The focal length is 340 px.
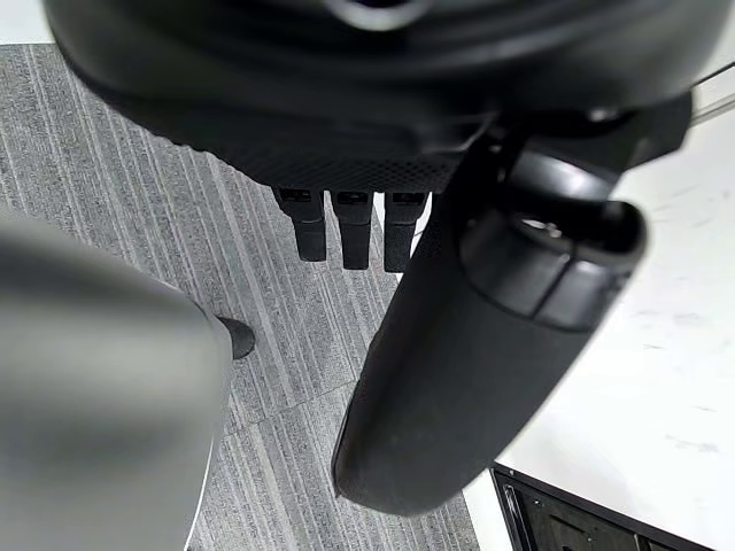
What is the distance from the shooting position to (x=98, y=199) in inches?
19.24

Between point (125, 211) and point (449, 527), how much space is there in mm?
786

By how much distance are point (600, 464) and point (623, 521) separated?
7.1 cm

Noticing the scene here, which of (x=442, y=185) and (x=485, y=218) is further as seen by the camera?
(x=442, y=185)

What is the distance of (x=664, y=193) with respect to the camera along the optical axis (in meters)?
0.28

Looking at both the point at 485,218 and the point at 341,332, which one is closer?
the point at 485,218

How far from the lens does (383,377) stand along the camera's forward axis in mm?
53

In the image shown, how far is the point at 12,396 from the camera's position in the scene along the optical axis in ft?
0.35

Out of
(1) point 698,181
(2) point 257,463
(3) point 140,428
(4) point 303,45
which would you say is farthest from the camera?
(2) point 257,463

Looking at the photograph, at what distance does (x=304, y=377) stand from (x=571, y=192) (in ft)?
1.93

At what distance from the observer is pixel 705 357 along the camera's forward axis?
11.31 inches

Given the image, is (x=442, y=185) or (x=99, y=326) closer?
(x=442, y=185)

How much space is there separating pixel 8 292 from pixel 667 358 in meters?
0.44

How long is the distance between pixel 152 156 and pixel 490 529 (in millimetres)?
873

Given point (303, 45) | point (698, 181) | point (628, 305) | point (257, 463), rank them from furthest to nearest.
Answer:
1. point (257, 463)
2. point (628, 305)
3. point (698, 181)
4. point (303, 45)

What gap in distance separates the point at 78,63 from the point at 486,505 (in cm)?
76.9

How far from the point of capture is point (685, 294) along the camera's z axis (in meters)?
0.29

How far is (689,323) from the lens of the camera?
290mm

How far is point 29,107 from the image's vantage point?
0.46m

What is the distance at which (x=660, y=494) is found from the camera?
35.2cm

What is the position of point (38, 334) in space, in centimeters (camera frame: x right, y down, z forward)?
(-12.5, 1.5, 12.2)

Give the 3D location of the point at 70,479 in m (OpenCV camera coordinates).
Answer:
(-0.106, 0.064, 0.113)

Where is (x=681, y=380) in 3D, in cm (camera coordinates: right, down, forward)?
(26.9, 8.0, 30.8)
